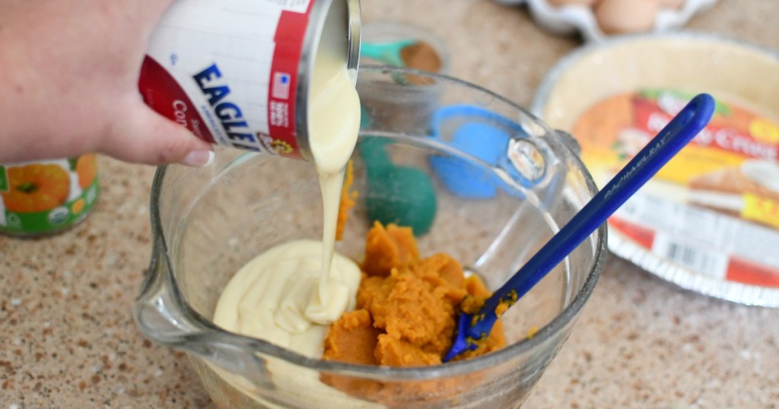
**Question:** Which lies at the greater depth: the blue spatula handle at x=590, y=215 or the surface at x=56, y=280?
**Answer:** the surface at x=56, y=280

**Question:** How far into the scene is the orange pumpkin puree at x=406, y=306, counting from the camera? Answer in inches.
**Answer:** roughly 22.9 inches

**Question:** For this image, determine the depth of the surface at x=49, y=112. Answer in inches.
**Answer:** roughly 18.5 inches

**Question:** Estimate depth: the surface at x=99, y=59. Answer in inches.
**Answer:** roughly 18.5 inches

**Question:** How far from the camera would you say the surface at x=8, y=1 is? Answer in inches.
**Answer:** roughly 19.1 inches

